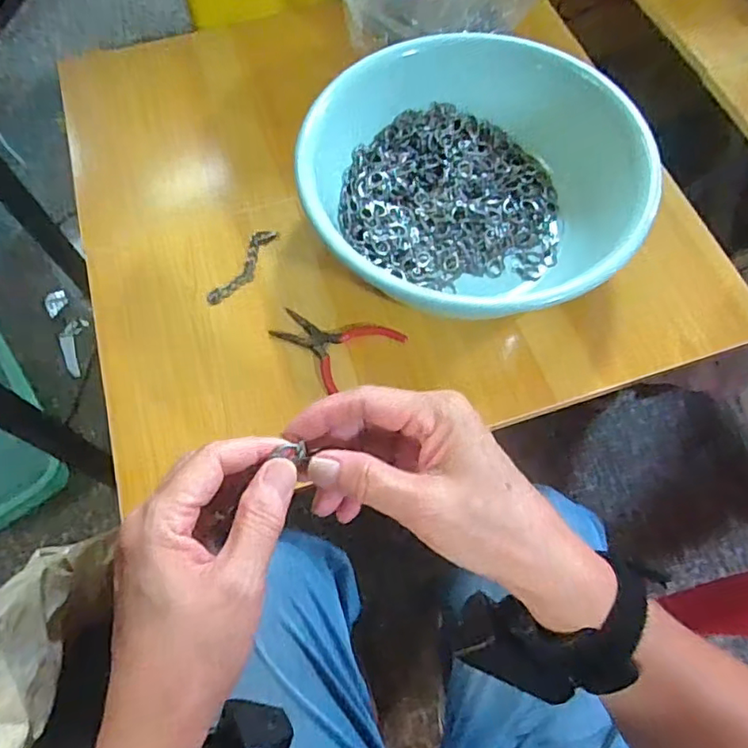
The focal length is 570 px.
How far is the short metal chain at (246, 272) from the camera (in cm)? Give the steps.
Edge pixels: (272, 230), (216, 305)
Actual span ≈ 9.0 cm
Span in pixels = √((272 − 216)² + (305 − 230)²) = 94 px
Depth = focal length × actual span ÷ span in pixels = 570 × 9.0 ÷ 94 = 54.6 cm
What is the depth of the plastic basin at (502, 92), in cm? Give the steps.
Edge pixels: (295, 175), (662, 175)
Actual span ≈ 33.0 cm
Span in pixels = 662 − 295 = 367 px
Depth = focal length × actual span ÷ span in pixels = 570 × 33.0 ÷ 367 = 51.3 cm
